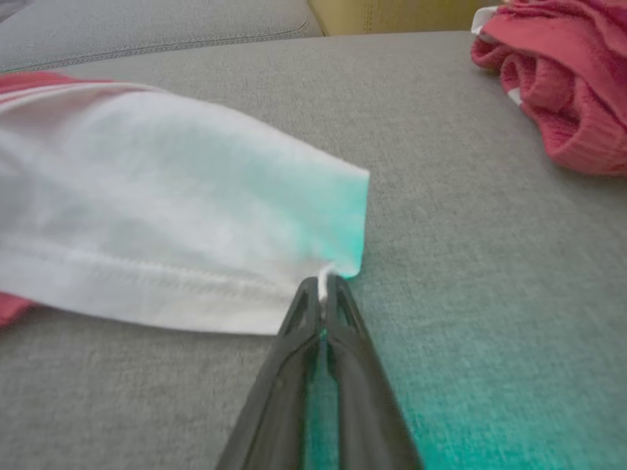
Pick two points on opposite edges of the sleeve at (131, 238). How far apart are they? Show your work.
Physical size ≈ 7.6 cm
Endpoints: (119, 319), (156, 88)
Size in the image = √((156 - 119)² + (319 - 88)²) = 234 px
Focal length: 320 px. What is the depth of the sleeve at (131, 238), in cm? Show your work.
Depth = focal length · physical size / size in the image = 320 · 7.6 / 234 = 10.4 cm
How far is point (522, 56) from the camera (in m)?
0.155
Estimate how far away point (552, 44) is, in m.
0.129
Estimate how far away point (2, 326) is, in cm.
9.3
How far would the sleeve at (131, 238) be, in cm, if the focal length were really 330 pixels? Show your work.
Depth = focal length · physical size / size in the image = 330 · 7.6 / 234 = 10.7 cm
